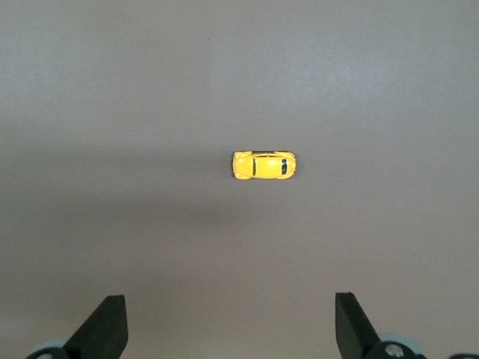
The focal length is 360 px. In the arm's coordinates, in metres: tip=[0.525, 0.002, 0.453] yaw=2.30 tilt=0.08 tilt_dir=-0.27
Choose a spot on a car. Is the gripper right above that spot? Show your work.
Car: pixel (262, 165)
Spot straight below the gripper: (262, 165)
Gap right in the image ≈ -0.001 m
Gap up in the image ≈ 0.001 m
Image right, in the arm's axes = (cos(yaw), sin(yaw)) = (cos(2.30), sin(2.30)) = (-0.666, 0.746)
Image up, in the arm's axes = (-sin(yaw), cos(yaw)) = (-0.746, -0.666)
Move = gap right × image right + gap up × image up = -0.001 × (-0.666, 0.746) + 0.001 × (-0.746, -0.666) = (0.000, -0.001) m
Goal = tip + move = (0.525, 0.002) + (0.000, -0.001) = (0.525, 0.001) m
Length of the move = √(0.000² + (-0.001)²) = 0.001 m
Lined up (within 0.02 m)? 0.001 < 0.02, so yes
